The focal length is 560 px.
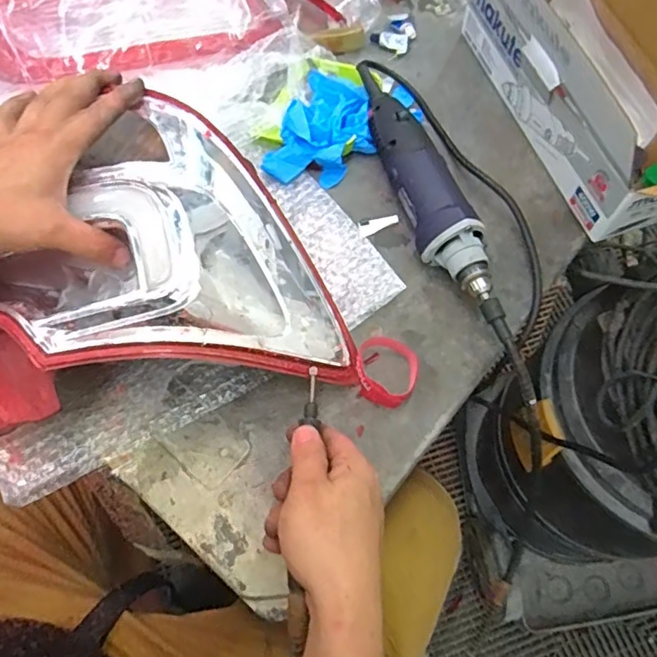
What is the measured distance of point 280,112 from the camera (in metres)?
0.578

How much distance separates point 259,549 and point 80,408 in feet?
0.634

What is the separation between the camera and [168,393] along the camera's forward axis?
1.587 ft

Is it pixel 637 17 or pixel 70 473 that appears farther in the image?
pixel 637 17

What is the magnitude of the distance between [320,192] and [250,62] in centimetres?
17.1

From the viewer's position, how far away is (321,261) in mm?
534

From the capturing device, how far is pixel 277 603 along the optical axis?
1.380ft

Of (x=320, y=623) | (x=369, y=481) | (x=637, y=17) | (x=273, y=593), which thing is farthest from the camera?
(x=637, y=17)

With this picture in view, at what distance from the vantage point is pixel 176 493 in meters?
0.457

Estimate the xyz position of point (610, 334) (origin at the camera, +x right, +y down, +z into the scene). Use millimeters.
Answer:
(275, 6, 540)

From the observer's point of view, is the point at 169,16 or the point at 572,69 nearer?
the point at 572,69

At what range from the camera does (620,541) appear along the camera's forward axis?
710 mm

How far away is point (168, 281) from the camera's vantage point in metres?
0.387

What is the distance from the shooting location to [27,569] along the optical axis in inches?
20.94

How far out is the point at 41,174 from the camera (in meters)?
0.394

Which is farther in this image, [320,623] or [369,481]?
[369,481]

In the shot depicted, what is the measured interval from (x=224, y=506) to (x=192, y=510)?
0.026m

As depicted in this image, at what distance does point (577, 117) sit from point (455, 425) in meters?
0.628

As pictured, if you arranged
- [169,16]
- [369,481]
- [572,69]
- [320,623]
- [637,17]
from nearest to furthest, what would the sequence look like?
[320,623], [369,481], [572,69], [637,17], [169,16]

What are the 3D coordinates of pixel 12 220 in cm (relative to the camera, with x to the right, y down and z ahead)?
(-21.5, -7.3, 38.2)

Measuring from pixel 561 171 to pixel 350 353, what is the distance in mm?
292

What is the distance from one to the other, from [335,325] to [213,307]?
118 millimetres

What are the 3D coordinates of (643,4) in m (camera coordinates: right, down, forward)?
(0.301, -0.309, 0.526)
